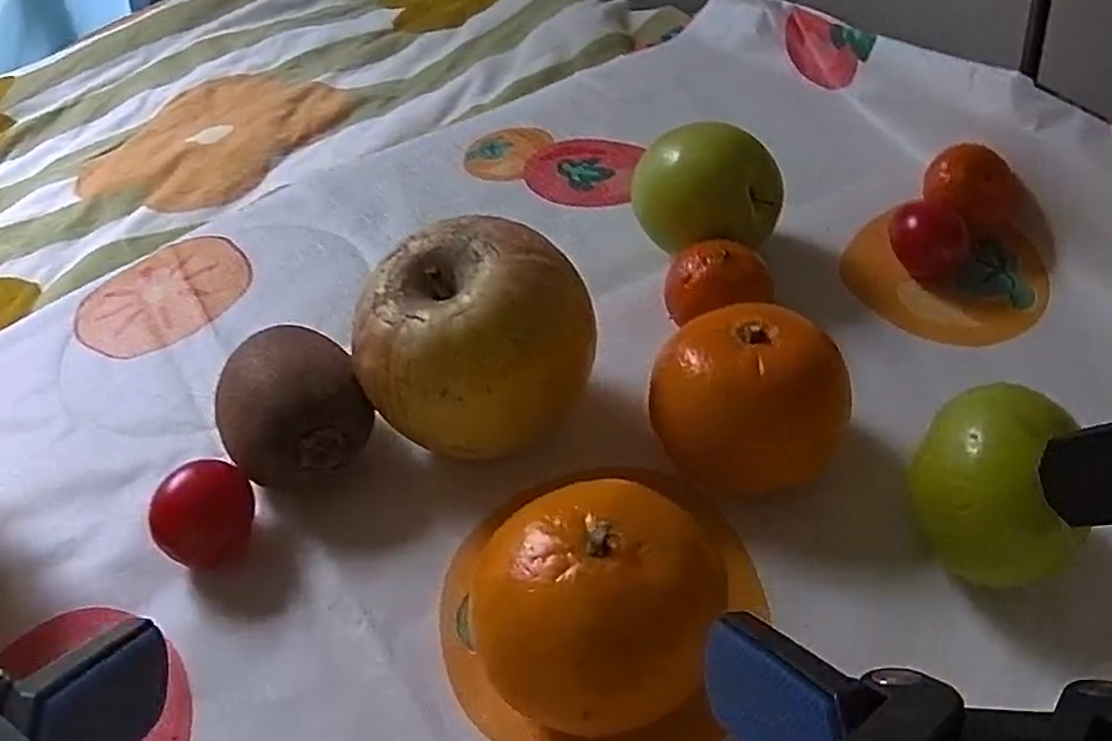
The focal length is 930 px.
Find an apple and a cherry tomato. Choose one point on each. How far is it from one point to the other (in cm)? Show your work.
Apple: pixel (471, 332), depth ≈ 24.9 cm
Cherry tomato: pixel (201, 512), depth ≈ 26.5 cm
Offset in the image plane ≈ 9.3 cm
Depth offset = 26.5 - 24.9 = 1.6 cm
Distance = sqrt(offset in the image plane^2 + depth offset^2) = sqrt(9.3^2 + 1.6^2) = 9.4 cm
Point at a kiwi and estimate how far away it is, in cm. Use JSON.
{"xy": [291, 411], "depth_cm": 27.4}
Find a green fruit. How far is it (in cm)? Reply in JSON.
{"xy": [991, 529], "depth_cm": 19.6}
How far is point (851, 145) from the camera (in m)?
0.381
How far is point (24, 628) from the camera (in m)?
0.268
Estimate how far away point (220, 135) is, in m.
0.901
